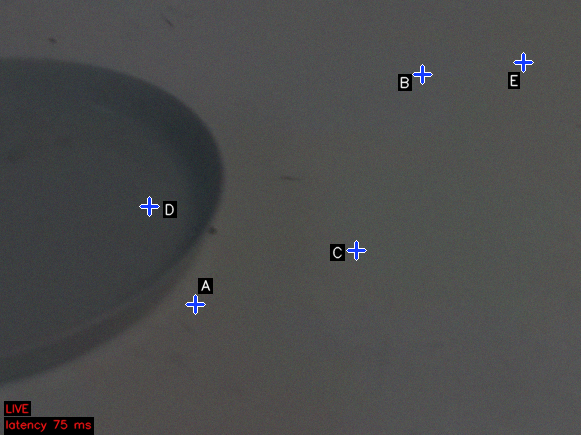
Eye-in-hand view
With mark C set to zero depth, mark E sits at one hundred twenty-one millimetres.
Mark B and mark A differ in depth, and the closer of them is mark A.
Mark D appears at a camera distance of three hundred fifty-three millimetres.
